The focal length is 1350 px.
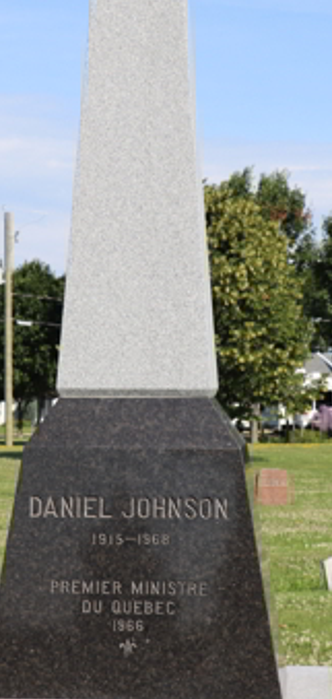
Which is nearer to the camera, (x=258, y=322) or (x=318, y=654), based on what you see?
(x=318, y=654)

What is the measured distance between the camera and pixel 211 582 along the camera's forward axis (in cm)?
610

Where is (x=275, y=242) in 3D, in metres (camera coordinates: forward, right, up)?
(48.33, 3.90, 3.83)

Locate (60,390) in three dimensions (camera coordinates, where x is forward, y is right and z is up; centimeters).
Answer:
(643, -50, -20)

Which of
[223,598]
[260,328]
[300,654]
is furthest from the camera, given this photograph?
[260,328]

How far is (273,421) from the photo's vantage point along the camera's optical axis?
7709 cm

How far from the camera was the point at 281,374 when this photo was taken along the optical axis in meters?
46.9

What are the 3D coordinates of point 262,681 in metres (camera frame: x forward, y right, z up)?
(6.05, 0.43, -1.48)

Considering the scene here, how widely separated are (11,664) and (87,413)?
1210 mm

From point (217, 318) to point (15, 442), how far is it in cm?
2217

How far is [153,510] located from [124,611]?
47cm

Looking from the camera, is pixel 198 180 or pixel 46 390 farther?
pixel 46 390

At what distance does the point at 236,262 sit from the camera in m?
47.2

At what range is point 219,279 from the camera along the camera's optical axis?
4661cm

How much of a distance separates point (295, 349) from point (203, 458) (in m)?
41.6

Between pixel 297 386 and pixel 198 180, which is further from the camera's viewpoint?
pixel 297 386

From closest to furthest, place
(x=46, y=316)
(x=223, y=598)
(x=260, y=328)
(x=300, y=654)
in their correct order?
(x=223, y=598), (x=300, y=654), (x=260, y=328), (x=46, y=316)

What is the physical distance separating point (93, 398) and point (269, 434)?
65550 mm

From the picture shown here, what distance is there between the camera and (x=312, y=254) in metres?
77.3

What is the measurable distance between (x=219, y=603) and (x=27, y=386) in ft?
213

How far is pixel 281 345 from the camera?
4789 centimetres

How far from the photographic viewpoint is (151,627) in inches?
240

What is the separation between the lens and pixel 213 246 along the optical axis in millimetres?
47849
